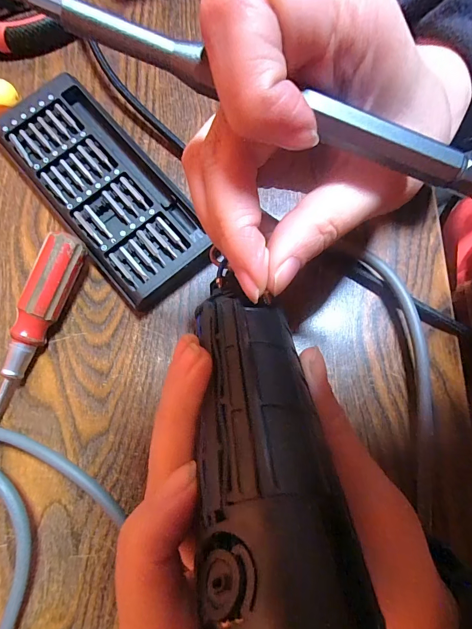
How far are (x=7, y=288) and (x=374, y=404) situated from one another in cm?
22.7

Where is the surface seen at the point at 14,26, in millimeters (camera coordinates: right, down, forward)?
(-147, -188, 240)

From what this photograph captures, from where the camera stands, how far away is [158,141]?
236 millimetres

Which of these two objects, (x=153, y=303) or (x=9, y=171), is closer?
(x=153, y=303)

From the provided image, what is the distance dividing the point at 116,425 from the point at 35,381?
0.054m

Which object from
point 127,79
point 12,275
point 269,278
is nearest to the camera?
point 269,278

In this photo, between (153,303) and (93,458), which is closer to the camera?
(93,458)

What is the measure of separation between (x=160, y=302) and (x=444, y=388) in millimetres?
170

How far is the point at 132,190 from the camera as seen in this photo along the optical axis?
0.208 metres

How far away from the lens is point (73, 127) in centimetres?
22.4

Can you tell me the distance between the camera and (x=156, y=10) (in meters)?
0.265

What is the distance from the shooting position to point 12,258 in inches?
8.28

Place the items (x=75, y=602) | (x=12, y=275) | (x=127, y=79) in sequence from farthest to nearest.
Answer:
(x=127, y=79)
(x=12, y=275)
(x=75, y=602)

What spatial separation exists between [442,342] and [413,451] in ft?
0.212

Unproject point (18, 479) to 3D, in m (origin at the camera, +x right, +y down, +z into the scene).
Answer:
(-0.117, 0.089, 0.171)

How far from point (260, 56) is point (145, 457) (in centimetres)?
17.5

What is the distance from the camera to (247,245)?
4.13 inches

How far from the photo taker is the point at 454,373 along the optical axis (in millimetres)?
195

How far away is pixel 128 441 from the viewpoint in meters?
0.180

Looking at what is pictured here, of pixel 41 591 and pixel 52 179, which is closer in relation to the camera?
pixel 41 591

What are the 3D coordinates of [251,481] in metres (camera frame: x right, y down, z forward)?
(0.003, 0.035, 0.068)

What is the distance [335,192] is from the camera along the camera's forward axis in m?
0.114

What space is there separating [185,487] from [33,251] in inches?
7.63
